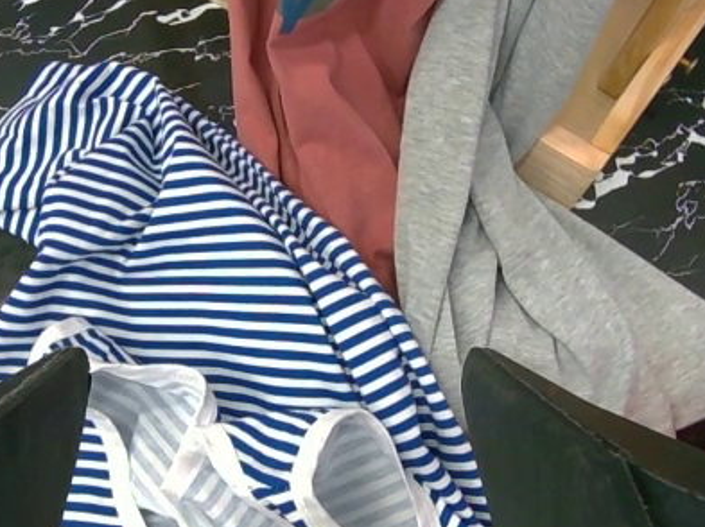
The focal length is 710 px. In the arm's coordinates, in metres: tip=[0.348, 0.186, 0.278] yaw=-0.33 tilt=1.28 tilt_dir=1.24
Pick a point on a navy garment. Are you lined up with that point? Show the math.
Navy garment: at (277, 472)
Where the gripper would land if lowered straight down: (277, 481)
Error right in the picture ≈ -0.001 m
Error up in the picture ≈ 0.005 m
Picture right, in the arm's axes = (cos(yaw), sin(yaw)) = (cos(-0.33), sin(-0.33)) = (0.946, -0.324)
Picture up, in the arm's axes = (-sin(yaw), cos(yaw)) = (0.324, 0.946)
Move = error right × picture right + error up × picture up = -0.001 × (0.946, -0.324) + 0.005 × (0.324, 0.946) = (0.001, 0.005) m
Target = tip + move = (0.348, 0.186) + (0.001, 0.005) = (0.349, 0.191) m
Length of the move = √(0.001² + 0.005²) = 0.005 m
Lined up (within 0.02 m)? 0.005 < 0.02, so yes
